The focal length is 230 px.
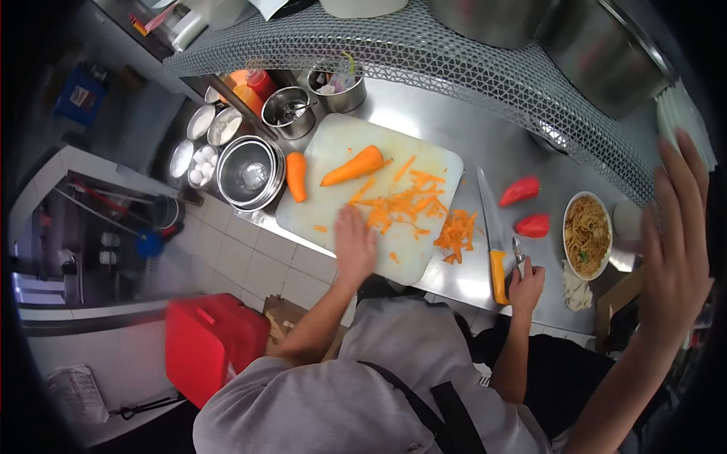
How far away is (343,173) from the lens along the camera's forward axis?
0.521 meters

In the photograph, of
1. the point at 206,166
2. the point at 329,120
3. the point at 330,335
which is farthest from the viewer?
the point at 206,166

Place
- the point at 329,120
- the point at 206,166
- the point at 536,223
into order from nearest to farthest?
the point at 536,223 → the point at 329,120 → the point at 206,166

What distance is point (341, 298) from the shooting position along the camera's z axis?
45.8 centimetres

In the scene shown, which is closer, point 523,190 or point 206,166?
point 523,190

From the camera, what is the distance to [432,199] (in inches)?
20.70

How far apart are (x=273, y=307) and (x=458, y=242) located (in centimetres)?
133.2

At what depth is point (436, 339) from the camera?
32.2cm

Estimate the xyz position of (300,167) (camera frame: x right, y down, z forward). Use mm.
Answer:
(-162, -136, 531)

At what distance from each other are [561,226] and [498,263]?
0.811 feet

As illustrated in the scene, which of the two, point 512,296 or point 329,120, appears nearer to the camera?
point 512,296

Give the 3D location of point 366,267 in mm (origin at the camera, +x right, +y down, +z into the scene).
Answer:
(-3, 92, 490)

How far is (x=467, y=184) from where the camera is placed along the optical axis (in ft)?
1.819

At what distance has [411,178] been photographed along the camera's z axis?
0.538 meters

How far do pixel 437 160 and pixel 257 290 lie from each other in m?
1.442

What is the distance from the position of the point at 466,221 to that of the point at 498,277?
161 millimetres

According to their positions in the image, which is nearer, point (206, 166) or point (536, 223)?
point (536, 223)

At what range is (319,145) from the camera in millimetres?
572

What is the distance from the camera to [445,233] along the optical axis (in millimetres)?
532

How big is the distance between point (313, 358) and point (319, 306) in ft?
0.356

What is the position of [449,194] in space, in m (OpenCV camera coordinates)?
(0.191, -0.071, 0.528)

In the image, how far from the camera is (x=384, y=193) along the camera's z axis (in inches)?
21.19

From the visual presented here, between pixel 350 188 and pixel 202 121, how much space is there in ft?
2.385
